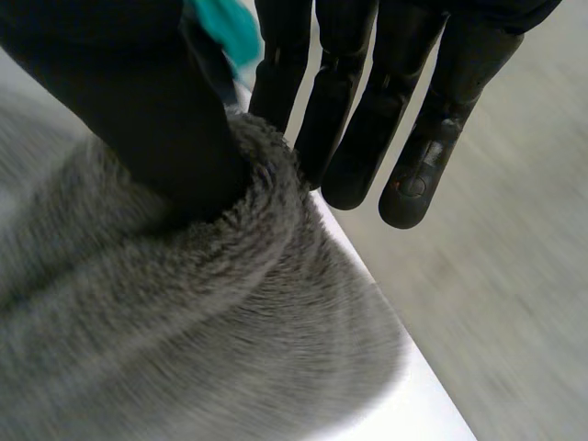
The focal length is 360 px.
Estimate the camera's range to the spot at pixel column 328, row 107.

About 13.7 cm.

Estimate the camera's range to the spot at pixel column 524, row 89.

About 56.4 cm.

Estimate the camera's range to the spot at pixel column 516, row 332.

About 51.6 cm.

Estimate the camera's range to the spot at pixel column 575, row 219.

About 50.2 cm.

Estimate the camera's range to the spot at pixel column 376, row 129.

About 12.8 cm.

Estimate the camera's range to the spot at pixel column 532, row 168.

About 54.1 cm.

